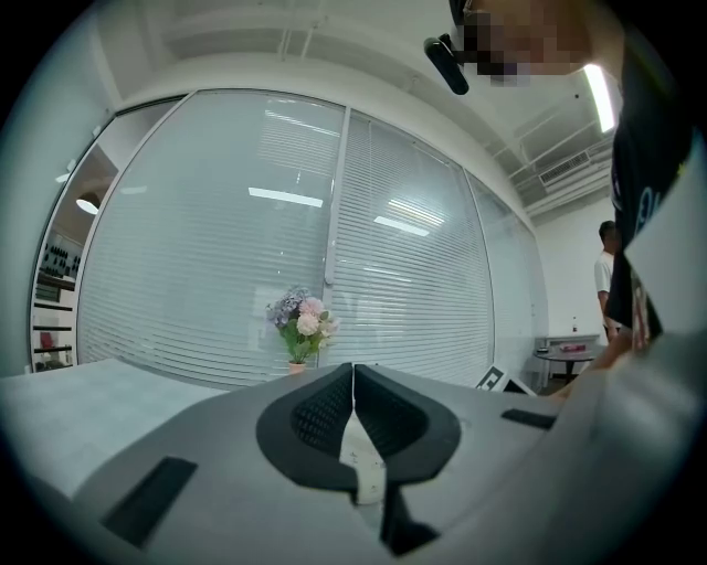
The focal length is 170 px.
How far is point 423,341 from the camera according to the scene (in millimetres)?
673

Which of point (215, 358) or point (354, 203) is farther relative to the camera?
point (354, 203)

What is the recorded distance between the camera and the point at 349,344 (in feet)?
1.825

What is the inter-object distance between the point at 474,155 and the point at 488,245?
4.338ft

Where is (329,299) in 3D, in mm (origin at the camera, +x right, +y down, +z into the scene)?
(-81, 59, 550)

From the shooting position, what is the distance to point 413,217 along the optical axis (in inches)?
31.05

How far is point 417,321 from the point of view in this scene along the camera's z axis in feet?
2.225

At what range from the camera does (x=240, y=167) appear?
1.702ft

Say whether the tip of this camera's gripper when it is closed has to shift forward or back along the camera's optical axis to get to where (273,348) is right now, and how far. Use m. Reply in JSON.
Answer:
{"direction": "forward", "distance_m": 0.360}

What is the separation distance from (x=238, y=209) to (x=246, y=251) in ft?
0.556

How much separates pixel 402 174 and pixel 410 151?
1.032 ft

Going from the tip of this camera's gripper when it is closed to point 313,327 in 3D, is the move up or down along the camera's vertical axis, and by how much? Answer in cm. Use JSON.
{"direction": "down", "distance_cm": 4.3}

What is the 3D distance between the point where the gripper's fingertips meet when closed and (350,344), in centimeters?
47.8

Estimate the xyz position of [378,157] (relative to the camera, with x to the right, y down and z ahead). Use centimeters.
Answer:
(13.7, -70.1, 80.0)

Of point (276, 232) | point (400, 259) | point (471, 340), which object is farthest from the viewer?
point (471, 340)

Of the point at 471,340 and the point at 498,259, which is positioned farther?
the point at 498,259

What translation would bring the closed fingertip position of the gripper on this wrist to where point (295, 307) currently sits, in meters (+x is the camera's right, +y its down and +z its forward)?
(-0.141, 0.004, 0.256)

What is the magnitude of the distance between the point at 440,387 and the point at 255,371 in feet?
1.822

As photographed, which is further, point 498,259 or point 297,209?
point 498,259

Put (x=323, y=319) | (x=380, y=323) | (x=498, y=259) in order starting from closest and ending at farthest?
(x=323, y=319), (x=380, y=323), (x=498, y=259)

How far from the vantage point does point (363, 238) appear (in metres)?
0.655

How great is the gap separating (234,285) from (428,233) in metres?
0.876

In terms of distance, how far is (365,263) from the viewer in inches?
25.01

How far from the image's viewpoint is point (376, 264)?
65.3cm

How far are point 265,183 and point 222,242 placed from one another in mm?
280

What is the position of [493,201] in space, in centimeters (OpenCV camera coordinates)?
(143.3, -83.4, 132.1)

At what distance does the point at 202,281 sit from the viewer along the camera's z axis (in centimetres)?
42.3
